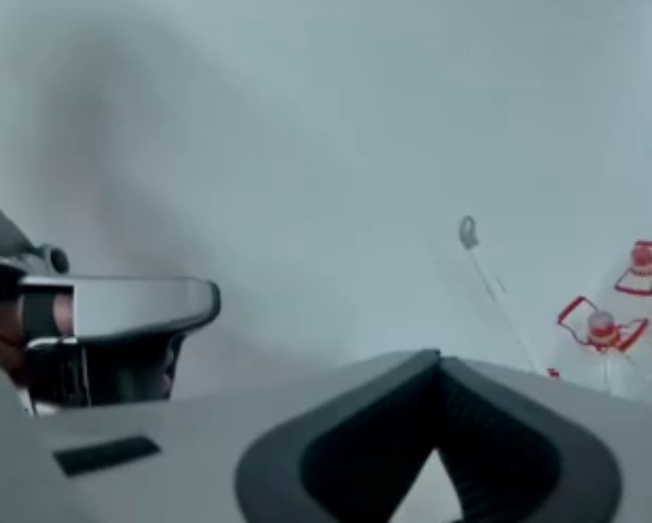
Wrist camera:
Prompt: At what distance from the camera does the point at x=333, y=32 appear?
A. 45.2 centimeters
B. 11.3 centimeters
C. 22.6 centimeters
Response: A

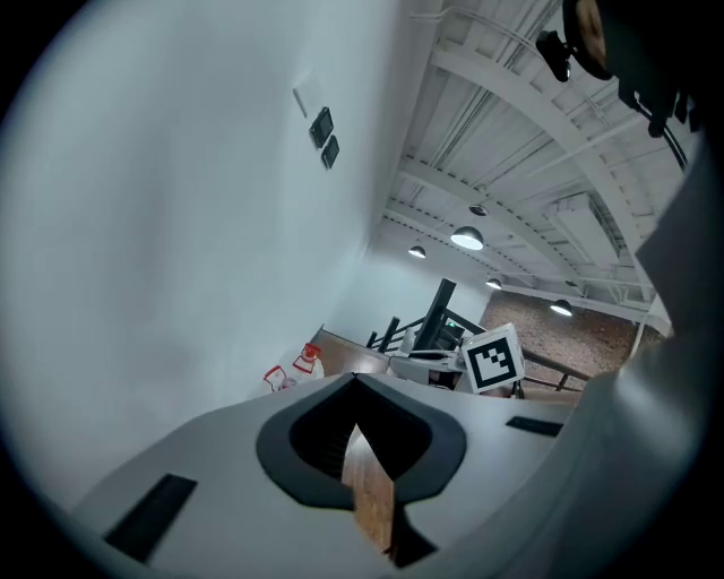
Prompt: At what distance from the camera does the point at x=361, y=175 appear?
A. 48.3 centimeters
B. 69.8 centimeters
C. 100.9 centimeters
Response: C

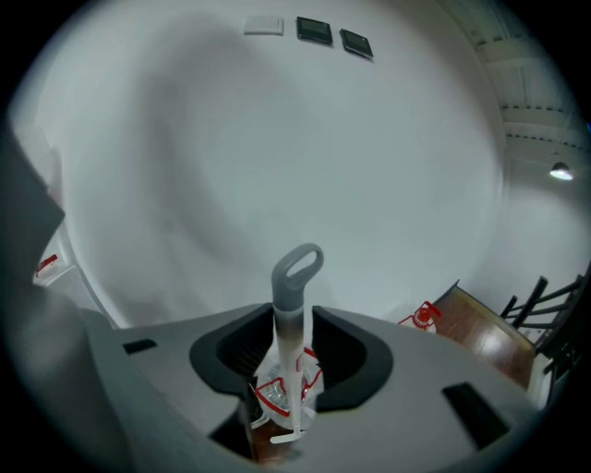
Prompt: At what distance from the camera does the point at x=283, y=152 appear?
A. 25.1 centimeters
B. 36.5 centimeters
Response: A

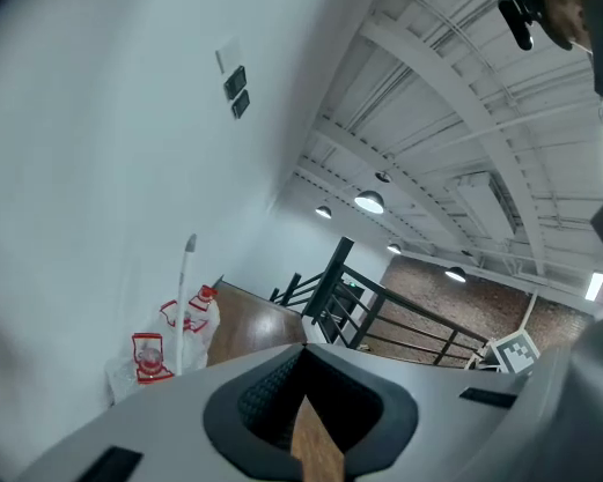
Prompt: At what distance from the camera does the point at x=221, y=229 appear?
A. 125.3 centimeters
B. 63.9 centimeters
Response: A

